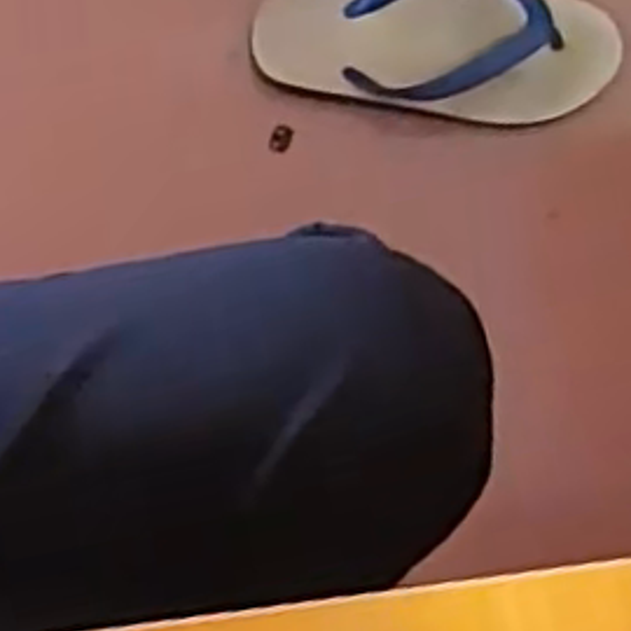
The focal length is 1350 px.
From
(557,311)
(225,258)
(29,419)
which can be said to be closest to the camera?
(29,419)

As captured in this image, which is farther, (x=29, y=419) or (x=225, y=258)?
(x=225, y=258)

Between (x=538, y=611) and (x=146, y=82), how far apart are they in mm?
587

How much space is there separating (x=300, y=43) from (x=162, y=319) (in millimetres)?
488

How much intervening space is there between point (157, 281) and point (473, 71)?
1.570 ft

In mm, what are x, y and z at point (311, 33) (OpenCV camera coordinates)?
(-2, -182, 868)

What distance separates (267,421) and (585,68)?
0.543 m

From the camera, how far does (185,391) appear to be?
1.328 ft

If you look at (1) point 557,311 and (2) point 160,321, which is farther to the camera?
(1) point 557,311

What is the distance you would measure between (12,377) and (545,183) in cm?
54.5

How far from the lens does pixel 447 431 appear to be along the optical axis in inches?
17.57

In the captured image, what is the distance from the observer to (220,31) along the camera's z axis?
0.861 meters

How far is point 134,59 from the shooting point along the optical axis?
862mm

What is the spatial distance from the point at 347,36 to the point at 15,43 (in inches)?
8.51

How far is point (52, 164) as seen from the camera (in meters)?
0.858

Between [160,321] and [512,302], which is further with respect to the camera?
[512,302]

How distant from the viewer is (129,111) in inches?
33.79

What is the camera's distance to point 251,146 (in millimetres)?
867

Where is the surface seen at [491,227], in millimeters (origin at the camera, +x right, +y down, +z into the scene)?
(112, -56, 870)

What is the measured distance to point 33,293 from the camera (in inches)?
17.12

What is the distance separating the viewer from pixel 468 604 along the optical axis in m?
0.336

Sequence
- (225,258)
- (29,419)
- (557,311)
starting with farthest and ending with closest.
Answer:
(557,311)
(225,258)
(29,419)

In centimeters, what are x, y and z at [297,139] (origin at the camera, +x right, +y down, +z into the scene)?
(-1.1, -11.4, 87.0)
